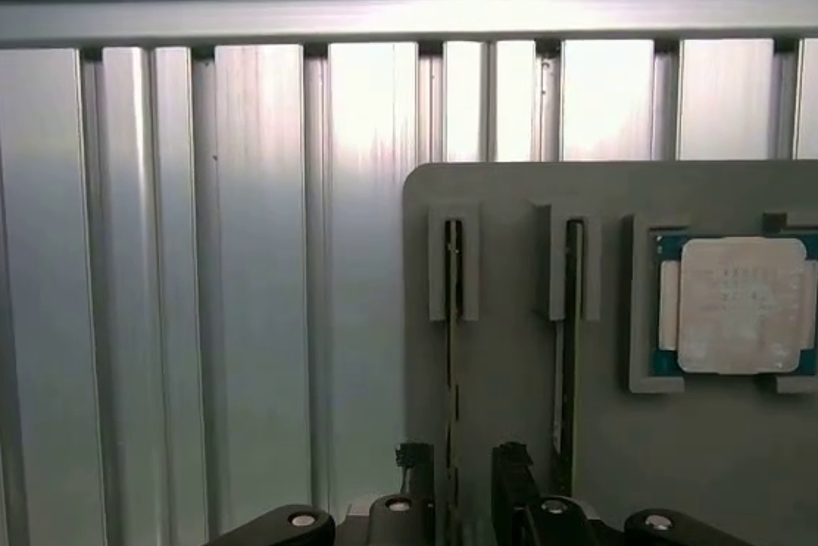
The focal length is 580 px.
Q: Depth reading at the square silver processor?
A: 17.7 cm.
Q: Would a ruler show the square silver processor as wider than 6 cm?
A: No
